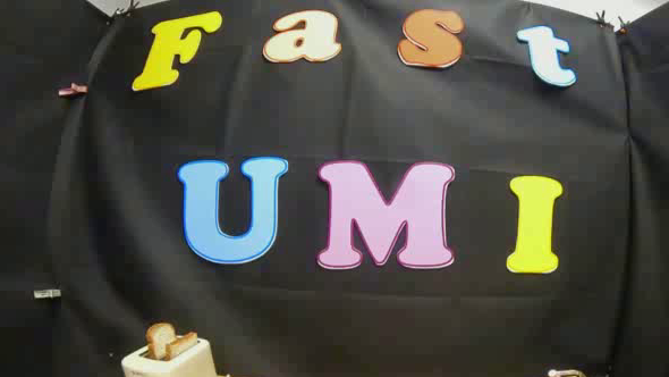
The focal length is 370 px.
Prompt: Tell me the distance from the viewpoint to pixel (x=595, y=310).
Response: About 0.816m.

Prompt: At what distance from the camera does pixel (x=395, y=290) appear?
Response: About 0.900m.

Prompt: What's the distance to pixel (x=251, y=315) from the camera position?
Response: About 0.932m.

Prompt: Camera distance of pixel (x=558, y=262)?
Response: About 0.861m.

Prompt: From the camera, how far is pixel (x=545, y=117)?
Response: About 0.950m.

Prompt: Distance of pixel (x=237, y=143) from the lens?
Response: About 1.029m.

Prompt: Depth reading at pixel (x=189, y=160)?
Response: About 1.040m.

